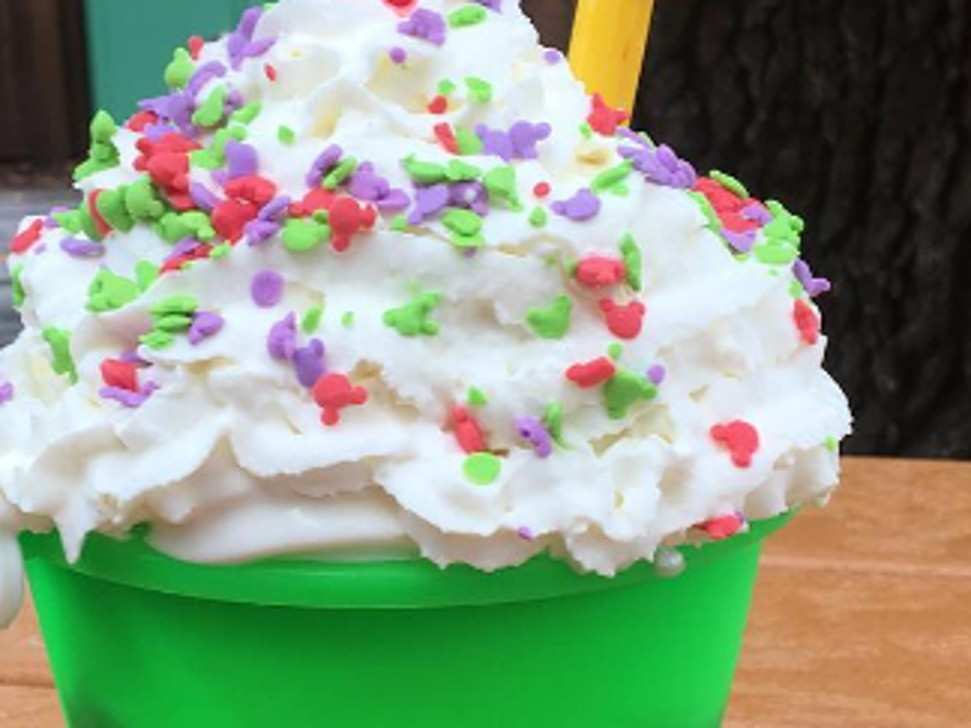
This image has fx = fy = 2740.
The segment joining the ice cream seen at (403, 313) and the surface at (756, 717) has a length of 293 millimeters.
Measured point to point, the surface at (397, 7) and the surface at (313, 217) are 72 millimeters apart.
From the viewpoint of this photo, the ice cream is 489 millimeters away.
